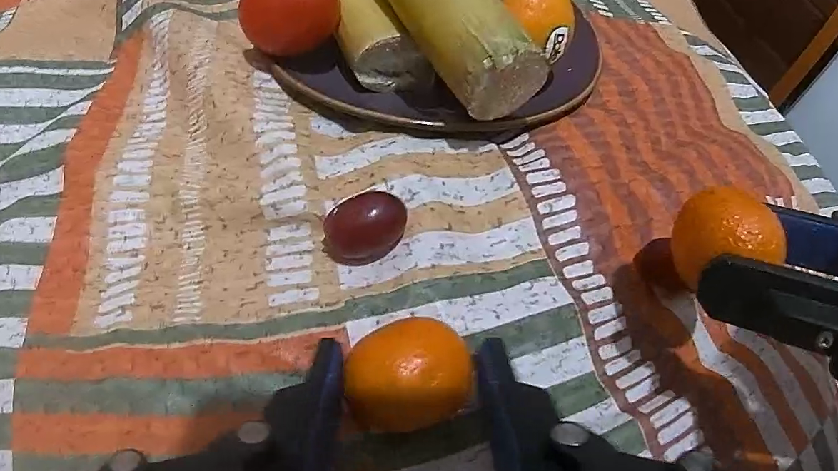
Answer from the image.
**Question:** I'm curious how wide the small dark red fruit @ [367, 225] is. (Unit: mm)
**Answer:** 26 mm.

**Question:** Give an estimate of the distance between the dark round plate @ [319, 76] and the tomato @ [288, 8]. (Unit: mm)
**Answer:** 34 mm.

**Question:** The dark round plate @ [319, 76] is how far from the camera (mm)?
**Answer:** 182 mm.

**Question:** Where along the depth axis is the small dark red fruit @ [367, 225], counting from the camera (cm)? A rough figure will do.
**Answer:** 14 cm.

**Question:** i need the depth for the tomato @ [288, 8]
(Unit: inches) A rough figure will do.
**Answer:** 6 in.

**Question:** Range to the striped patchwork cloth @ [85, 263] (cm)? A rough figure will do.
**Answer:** 13 cm.

